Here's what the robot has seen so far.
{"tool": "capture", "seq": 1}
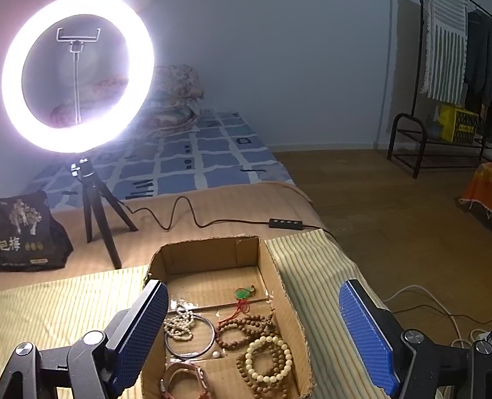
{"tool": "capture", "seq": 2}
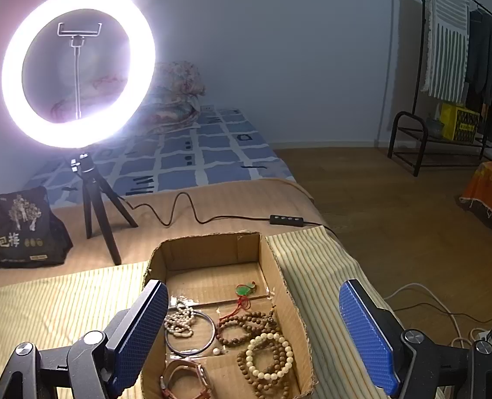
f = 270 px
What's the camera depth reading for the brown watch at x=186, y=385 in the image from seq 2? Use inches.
9.9
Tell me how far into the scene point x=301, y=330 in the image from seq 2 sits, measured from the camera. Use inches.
10.5
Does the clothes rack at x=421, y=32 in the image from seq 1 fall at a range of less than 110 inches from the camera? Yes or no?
yes
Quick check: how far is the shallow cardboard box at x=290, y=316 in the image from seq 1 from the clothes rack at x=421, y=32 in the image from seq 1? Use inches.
71.7
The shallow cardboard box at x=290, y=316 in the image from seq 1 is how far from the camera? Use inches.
11.6
